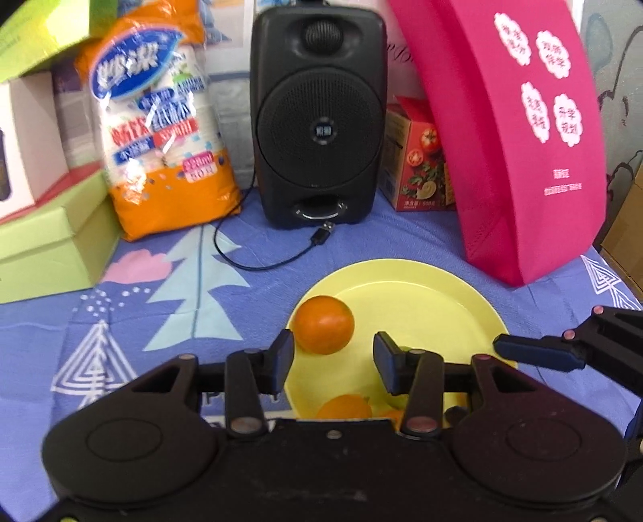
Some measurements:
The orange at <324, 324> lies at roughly 200 mm from the camera.
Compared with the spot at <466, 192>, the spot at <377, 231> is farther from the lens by 51 mm.
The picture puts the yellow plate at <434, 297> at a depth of 263 mm.
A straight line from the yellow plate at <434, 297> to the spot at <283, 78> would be 235 mm long.
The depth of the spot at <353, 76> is 225 mm.
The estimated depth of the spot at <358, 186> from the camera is 300 mm.
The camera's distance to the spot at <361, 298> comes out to 257 mm.
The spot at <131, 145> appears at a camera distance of 235 mm.
